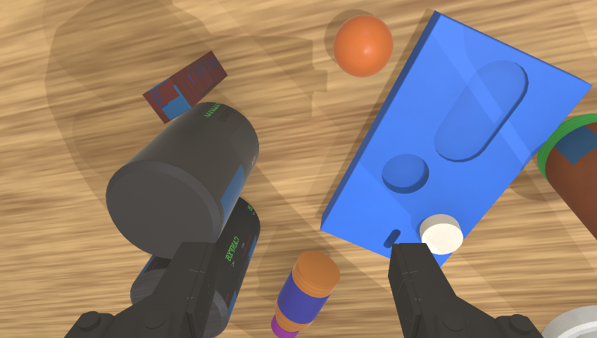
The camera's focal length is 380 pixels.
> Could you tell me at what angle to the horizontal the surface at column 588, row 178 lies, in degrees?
90
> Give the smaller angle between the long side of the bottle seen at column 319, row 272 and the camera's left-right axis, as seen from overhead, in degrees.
68
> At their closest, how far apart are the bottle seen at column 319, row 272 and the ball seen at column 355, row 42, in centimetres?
17.6
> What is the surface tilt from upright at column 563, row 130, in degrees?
0
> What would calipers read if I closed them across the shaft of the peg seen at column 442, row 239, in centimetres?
3.1
